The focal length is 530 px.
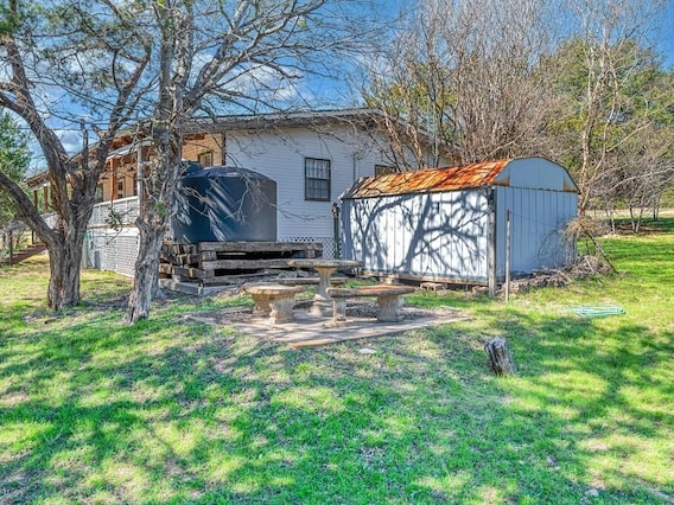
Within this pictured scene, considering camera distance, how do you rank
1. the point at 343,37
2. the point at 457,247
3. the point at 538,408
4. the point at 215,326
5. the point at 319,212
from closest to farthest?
the point at 538,408 → the point at 215,326 → the point at 343,37 → the point at 457,247 → the point at 319,212

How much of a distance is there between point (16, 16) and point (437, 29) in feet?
32.0

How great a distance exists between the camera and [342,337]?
5827 millimetres

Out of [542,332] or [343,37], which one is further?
[343,37]

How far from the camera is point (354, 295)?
20.7ft

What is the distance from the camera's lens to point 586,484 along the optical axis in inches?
126

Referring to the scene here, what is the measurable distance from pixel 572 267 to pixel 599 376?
6.32m

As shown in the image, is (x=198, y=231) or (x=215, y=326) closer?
(x=215, y=326)

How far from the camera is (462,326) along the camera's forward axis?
6.57 metres

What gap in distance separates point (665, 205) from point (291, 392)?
3355 cm

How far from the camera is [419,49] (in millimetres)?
13710

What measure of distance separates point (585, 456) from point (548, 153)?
12.3 m

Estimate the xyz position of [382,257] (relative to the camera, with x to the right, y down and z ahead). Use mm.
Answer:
(992, 116, 11616)

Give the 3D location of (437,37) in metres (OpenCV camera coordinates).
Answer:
(2.50, -5.38, 13.37)

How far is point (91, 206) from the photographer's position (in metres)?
8.38

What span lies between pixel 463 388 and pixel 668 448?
1.51m

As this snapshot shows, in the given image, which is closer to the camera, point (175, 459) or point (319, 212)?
point (175, 459)

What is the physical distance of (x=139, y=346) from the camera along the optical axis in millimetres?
5813

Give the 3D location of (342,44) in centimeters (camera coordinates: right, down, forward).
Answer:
(8, -314, 803)

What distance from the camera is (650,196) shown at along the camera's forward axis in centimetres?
2279

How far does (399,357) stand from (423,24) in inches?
418

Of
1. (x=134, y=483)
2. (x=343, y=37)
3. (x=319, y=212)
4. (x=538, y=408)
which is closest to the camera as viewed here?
(x=134, y=483)

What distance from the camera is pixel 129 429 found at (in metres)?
3.91
